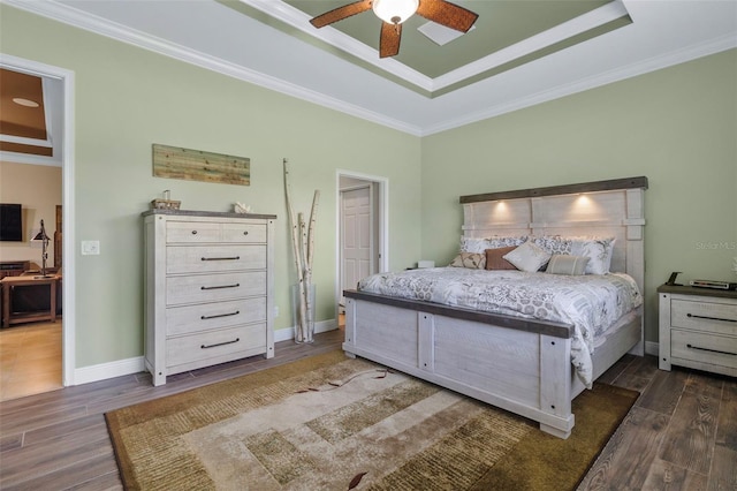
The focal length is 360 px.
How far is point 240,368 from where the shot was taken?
309 centimetres

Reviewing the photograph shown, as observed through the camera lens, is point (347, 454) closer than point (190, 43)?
Yes

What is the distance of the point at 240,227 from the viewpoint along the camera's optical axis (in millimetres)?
3111

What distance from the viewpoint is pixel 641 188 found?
3.40 m

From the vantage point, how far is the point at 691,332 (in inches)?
112

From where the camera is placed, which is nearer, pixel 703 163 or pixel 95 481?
pixel 95 481

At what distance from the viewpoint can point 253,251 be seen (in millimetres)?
3199

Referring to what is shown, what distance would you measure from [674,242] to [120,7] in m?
5.05

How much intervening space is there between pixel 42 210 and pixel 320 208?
17.1 feet

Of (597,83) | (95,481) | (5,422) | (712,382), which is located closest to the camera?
(95,481)

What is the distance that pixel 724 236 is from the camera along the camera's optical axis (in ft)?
10.0

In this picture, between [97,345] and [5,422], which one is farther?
[97,345]

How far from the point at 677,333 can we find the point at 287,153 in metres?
4.02

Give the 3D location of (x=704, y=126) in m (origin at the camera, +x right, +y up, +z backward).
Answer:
(2.98, 1.06, -3.15)

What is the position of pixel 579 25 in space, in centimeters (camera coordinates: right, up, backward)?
(181, 188, -304)

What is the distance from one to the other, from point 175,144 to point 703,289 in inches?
180

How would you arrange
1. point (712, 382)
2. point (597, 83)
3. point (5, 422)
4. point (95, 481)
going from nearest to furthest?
1. point (95, 481)
2. point (5, 422)
3. point (712, 382)
4. point (597, 83)

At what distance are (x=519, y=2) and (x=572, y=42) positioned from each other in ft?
2.29

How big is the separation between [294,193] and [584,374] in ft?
10.5

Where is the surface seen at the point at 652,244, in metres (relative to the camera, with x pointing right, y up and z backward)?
(2.74, 0.01, -3.43)

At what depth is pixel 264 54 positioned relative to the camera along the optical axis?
3297mm

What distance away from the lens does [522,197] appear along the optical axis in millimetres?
4293

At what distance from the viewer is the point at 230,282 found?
306 centimetres
